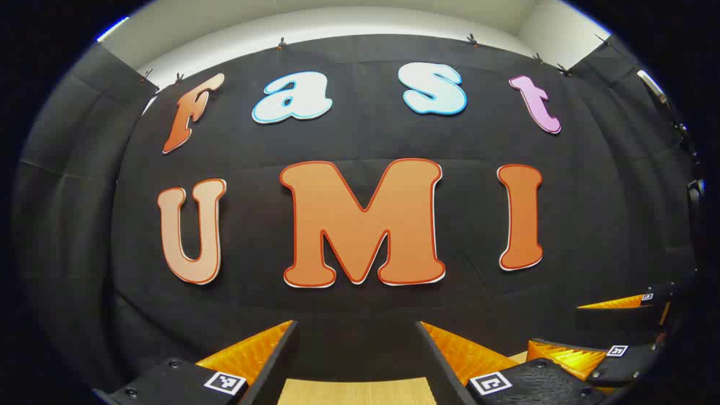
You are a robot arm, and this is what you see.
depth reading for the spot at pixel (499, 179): 53.8 cm
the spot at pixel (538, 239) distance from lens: 50.2 cm
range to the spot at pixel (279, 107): 60.3 cm
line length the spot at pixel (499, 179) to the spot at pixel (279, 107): 65.3 cm
